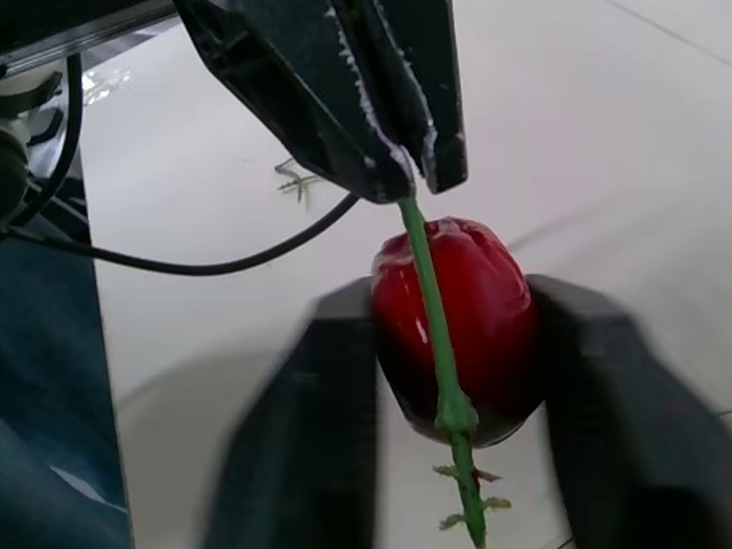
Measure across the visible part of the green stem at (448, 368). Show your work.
Actual size ≈ 4.6 cm
Edges: (422, 216), (479, 547)
Apparent size = sqrt((479 - 422)^2 + (547 - 216)^2) = 336 px
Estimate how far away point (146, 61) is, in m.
0.58
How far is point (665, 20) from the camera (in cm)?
39.3
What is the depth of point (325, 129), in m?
0.07
